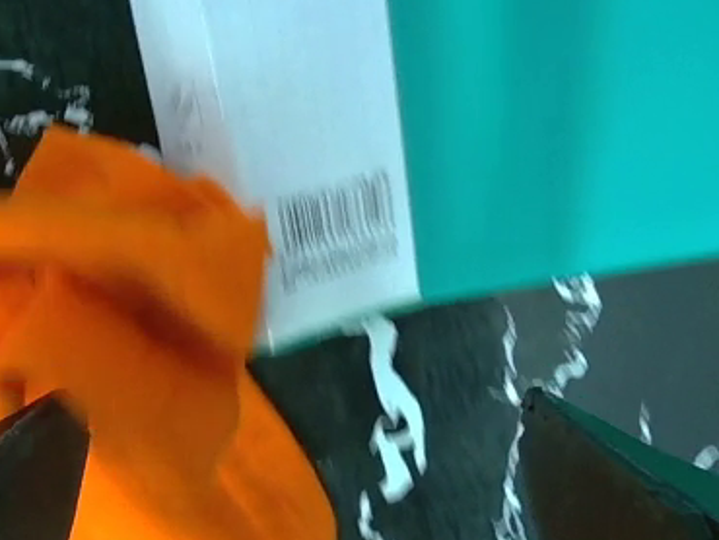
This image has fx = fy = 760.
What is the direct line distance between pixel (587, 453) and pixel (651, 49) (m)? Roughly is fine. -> 0.09
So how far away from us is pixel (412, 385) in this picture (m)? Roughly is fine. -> 0.19
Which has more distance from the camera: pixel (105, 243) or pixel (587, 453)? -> pixel (105, 243)
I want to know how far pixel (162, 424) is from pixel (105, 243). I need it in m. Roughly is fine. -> 0.04
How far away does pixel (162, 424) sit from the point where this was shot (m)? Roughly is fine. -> 0.16
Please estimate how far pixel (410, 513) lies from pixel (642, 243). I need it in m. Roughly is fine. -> 0.09
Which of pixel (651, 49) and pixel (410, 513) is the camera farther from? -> pixel (410, 513)
